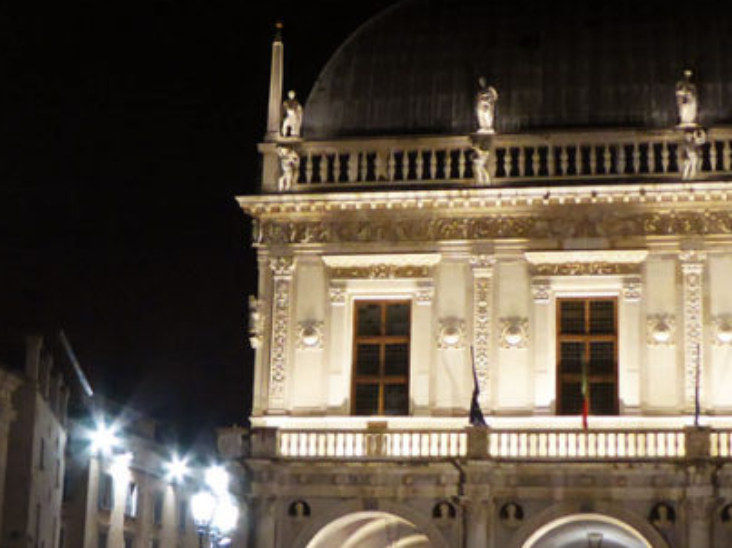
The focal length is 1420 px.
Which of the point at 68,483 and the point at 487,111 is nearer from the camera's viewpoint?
the point at 487,111

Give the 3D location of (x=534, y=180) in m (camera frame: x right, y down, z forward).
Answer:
(4.46, -2.45, 37.86)

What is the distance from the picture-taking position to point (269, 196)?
38697 millimetres

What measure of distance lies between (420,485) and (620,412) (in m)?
5.47

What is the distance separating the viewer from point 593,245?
3731 cm

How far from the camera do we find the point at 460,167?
39.0 meters

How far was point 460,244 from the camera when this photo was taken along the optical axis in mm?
37888

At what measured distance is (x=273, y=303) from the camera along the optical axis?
126ft

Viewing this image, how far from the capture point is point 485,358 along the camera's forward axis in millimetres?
36990

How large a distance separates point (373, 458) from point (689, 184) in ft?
35.1

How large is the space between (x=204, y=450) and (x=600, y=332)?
31.8 m

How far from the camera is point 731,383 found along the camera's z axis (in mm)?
35989

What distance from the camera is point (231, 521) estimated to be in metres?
27.2

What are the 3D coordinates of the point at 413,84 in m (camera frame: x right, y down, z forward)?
(1.36, -5.42, 41.31)

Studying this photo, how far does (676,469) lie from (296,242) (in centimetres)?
1176

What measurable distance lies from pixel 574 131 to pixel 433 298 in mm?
5947

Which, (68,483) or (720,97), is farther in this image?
(68,483)

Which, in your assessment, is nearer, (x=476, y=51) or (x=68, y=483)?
(x=476, y=51)

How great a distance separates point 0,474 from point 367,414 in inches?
481

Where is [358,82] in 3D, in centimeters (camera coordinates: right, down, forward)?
(-21, -554, 4184)

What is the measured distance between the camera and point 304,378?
124 feet
